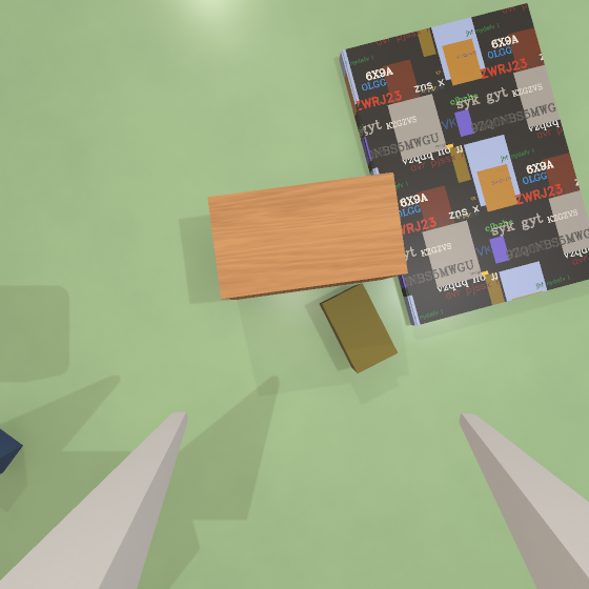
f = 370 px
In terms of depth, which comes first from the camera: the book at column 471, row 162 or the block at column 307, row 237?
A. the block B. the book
A.
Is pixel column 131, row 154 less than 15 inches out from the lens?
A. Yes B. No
A.
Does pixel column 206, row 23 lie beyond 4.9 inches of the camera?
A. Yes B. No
A.
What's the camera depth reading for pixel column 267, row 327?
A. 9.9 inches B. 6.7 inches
A.
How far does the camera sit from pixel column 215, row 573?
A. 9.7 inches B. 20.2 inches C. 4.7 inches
A.
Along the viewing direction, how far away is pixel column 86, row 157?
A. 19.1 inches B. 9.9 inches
B.
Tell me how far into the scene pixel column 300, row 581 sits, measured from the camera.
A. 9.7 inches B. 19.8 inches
A.
